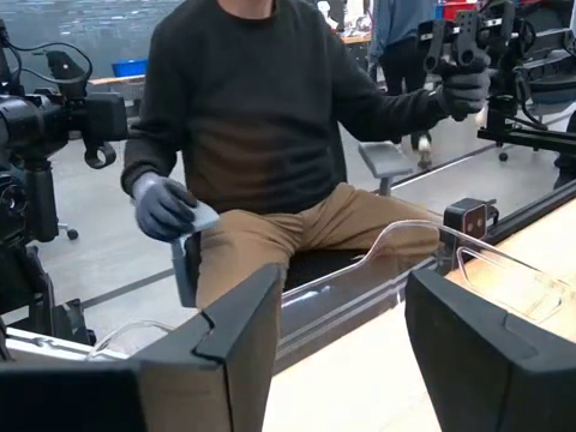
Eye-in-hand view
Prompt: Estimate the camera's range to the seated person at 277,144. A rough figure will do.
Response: 68 centimetres.

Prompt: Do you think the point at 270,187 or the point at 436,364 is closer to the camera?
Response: The point at 436,364.

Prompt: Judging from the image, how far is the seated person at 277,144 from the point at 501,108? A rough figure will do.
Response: 50 centimetres.

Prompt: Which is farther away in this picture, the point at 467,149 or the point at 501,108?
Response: The point at 467,149.

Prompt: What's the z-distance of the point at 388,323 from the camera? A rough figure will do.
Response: 36 centimetres.

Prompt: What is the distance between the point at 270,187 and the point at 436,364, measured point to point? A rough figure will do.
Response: 62 centimetres.

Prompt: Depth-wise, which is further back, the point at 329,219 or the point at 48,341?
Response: The point at 329,219.

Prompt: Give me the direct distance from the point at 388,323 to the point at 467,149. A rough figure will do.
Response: 344 centimetres.

